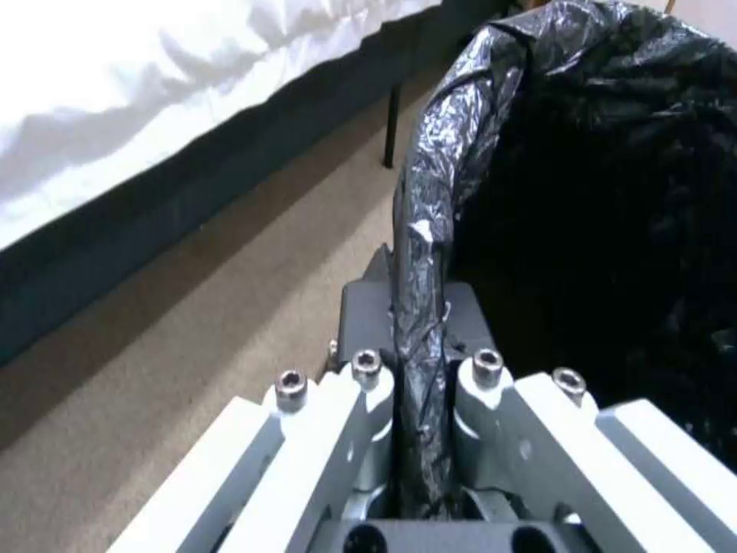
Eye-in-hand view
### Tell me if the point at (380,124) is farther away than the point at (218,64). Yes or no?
yes

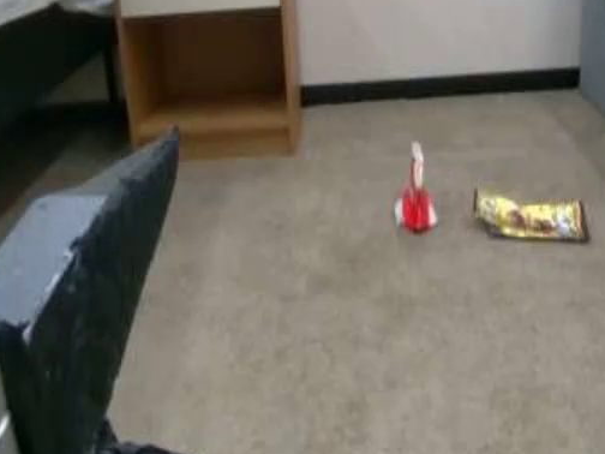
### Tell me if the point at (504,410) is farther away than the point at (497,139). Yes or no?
no

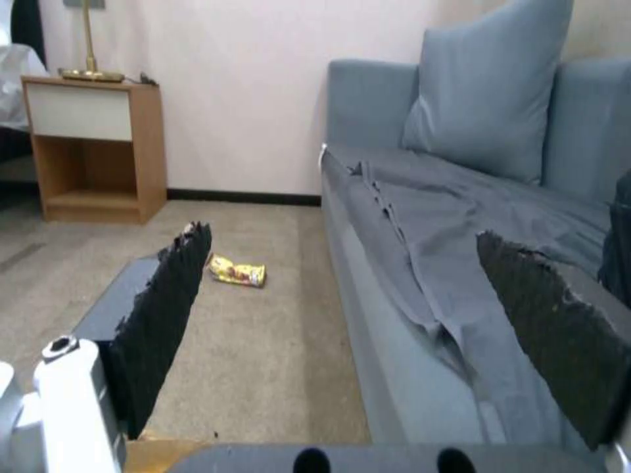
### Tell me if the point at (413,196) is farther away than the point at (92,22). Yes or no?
no

